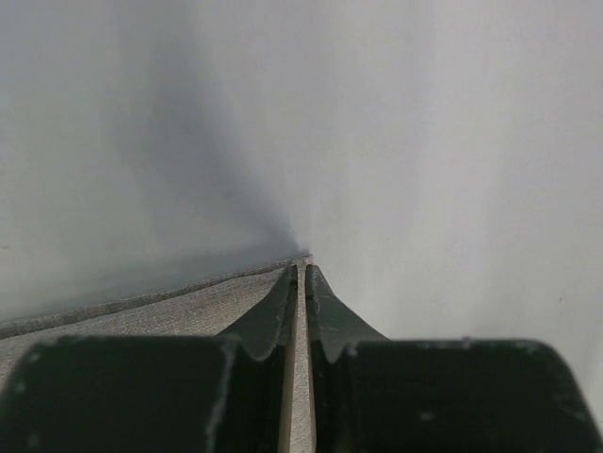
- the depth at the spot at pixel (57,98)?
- 12 cm
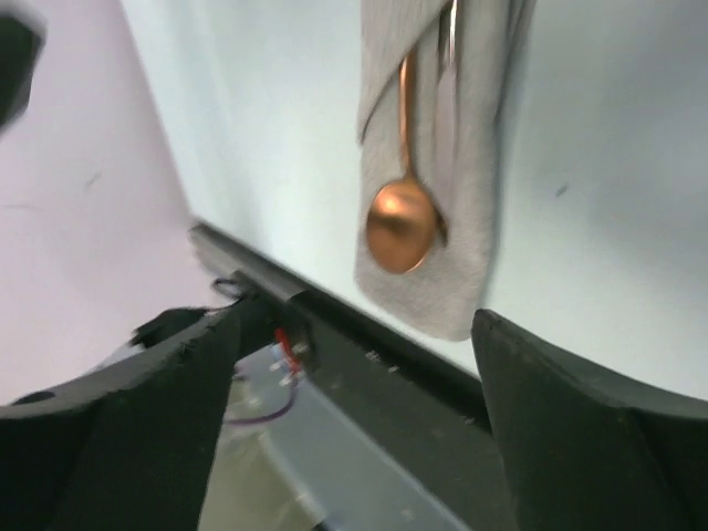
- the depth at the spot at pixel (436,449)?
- 34 cm
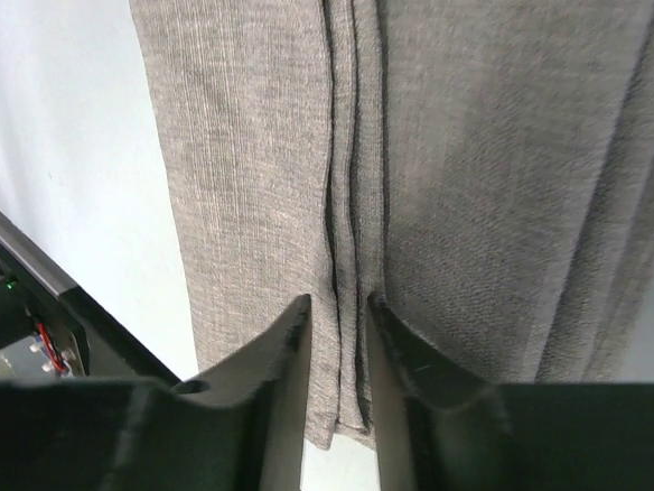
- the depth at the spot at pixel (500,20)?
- 9 cm
